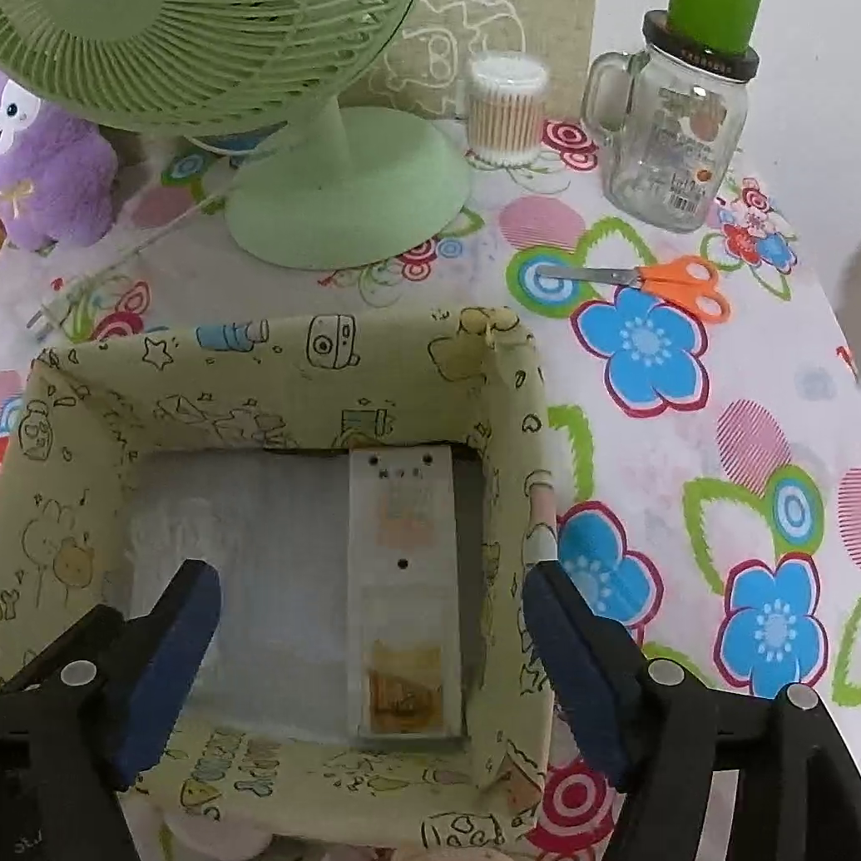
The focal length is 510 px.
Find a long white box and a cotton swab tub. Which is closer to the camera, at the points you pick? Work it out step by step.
Long white box: at (403, 581), depth ≈ 19.5 cm
Cotton swab tub: at (506, 109), depth ≈ 28.3 cm
Depths: 19.5 < 28.3
Answer: long white box
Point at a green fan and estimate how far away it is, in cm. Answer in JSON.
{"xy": [207, 17], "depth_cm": 12.6}
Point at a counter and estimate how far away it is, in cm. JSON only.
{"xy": [666, 398], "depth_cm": 24.0}
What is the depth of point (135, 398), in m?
0.198
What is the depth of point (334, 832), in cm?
10.0
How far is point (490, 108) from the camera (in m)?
0.289
